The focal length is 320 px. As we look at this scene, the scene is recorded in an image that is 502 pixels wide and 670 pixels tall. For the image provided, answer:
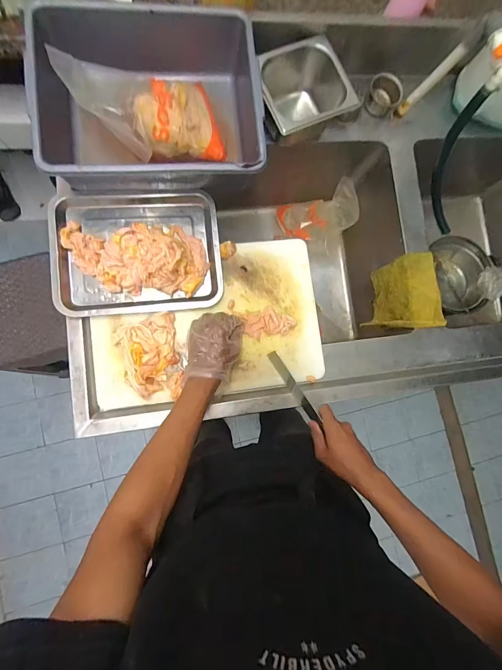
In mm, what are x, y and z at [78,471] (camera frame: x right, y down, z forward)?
(-713, 565, 1323)

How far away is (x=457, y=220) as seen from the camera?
1.178 metres

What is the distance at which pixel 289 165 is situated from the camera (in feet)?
3.027

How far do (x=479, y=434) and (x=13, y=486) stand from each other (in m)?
2.164

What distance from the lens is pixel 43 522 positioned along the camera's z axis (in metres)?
1.353

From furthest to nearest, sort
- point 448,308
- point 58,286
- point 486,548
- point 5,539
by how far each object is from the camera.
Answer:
point 486,548 → point 5,539 → point 448,308 → point 58,286

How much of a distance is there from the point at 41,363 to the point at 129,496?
84.4cm

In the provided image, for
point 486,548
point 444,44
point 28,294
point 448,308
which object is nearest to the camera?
point 444,44

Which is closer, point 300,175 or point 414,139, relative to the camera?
point 414,139

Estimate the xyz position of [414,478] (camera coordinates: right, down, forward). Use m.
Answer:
(0.768, 0.677, 1.502)

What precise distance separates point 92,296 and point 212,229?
26.6cm

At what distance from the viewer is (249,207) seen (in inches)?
38.98

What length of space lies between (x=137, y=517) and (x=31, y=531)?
140.0 centimetres

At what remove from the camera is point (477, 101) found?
0.575 m

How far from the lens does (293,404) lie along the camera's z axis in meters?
0.640

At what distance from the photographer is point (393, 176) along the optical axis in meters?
0.739

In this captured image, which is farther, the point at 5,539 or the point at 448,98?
the point at 5,539

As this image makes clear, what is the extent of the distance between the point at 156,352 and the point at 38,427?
111.1 centimetres

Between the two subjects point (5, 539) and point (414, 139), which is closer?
point (414, 139)

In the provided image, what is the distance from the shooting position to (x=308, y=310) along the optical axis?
26.17 inches

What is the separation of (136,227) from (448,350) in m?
0.708

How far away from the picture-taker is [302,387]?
652mm

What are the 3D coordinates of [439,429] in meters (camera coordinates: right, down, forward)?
(0.914, 0.458, 1.550)
